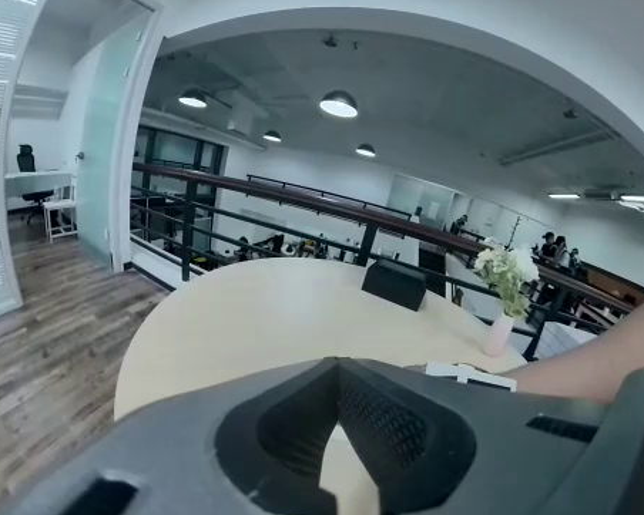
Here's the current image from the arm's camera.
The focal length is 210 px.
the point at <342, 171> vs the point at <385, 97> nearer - the point at <385, 97>
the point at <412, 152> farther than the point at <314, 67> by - 7.3 feet
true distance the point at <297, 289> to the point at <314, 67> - 14.4 feet
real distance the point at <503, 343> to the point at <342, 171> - 20.7 feet
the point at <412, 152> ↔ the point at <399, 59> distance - 10.6 feet
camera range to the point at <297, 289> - 2.0 feet
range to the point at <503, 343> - 1.5 feet
